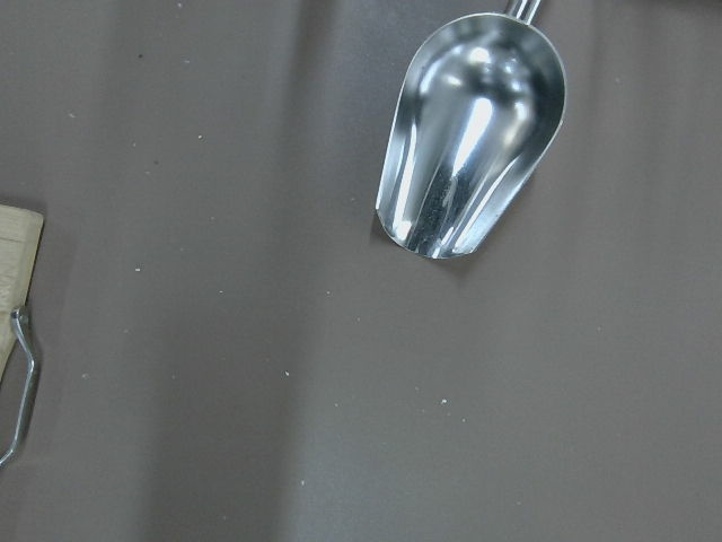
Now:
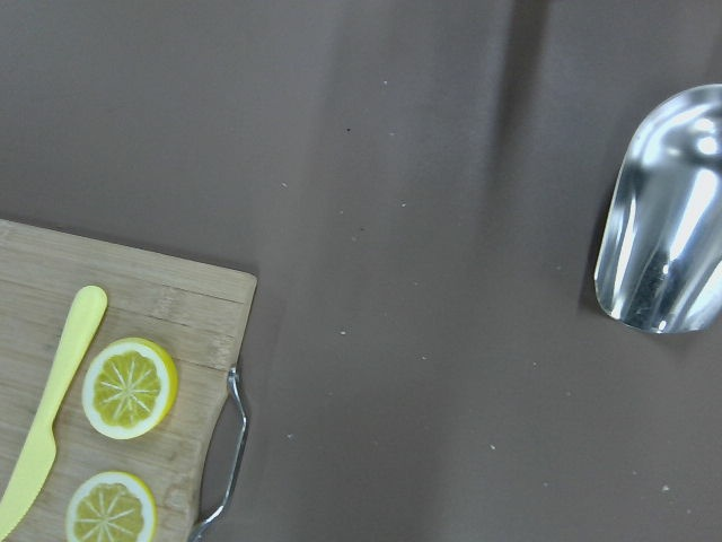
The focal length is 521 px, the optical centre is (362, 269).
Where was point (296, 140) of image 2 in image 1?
[84, 67]
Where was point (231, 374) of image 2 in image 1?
[15, 316]
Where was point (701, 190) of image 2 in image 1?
[477, 117]
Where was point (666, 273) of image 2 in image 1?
[447, 200]
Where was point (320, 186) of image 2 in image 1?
[111, 117]
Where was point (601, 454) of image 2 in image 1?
[389, 374]
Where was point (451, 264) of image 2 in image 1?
[249, 197]
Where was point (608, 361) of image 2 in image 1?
[397, 287]
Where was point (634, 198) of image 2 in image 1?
[414, 126]
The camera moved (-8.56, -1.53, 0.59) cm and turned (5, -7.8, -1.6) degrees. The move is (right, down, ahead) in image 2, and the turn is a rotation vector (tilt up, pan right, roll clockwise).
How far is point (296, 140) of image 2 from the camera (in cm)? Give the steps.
Match in image 1: (84, 67)
Lens distortion: small
Without the rotation = (84, 67) rotated by (-5, 7.8, 1.6) degrees = (180, 122)
Shift in x = 180 - 296 = -116 px
Pixels from centre = 180 - 362 = -182 px
Depth = (focal length * move right - pixels from centre * move ahead) / shift = (521 * (-8.56) - (-182) * 0.59) / (-116) = (-4459.76 - (-107.38)) / (-116) = -4352.38 / (-116) = 37.5 cm
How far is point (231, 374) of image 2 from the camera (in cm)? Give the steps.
Match in image 1: (15, 316)
Lens distortion: small
Without the rotation = (15, 316) rotated by (-5, 7.8, 1.6) degrees = (105, 349)
Shift in x = 105 - 231 = -126 px
Pixels from centre = 105 - 362 = -257 px
Depth = (focal length * move right - pixels from centre * move ahead) / shift = (521 * (-8.56) - (-257) * 0.59) / (-126) = (-4459.76 - (-151.63)) / (-126) = -4308.13 / (-126) = 34.2 cm
